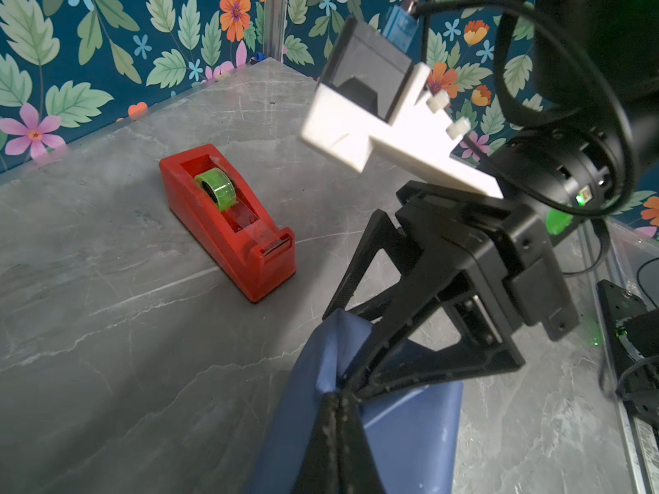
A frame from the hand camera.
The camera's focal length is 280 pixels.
Camera distance of the red tape dispenser at 225,222?
A) 265 mm
B) 149 mm
=> A)
Is the spot at 600,336 more in the foreground than the spot at 392,451?
A) Yes
B) No
=> B)
Length of the straight line joining the spot at 439,113 and the red tape dispenser at 225,222?
A) 80 mm
B) 50 mm
C) 129 mm
D) 206 mm
=> D)
Is the spot at 529,455 more remote from the camera than the spot at 451,286?
A) Yes
B) No
=> A)
ok so the spot at 439,113 and the spot at 523,452, which one is further away from the camera in this shot
A) the spot at 439,113
B) the spot at 523,452
=> B)
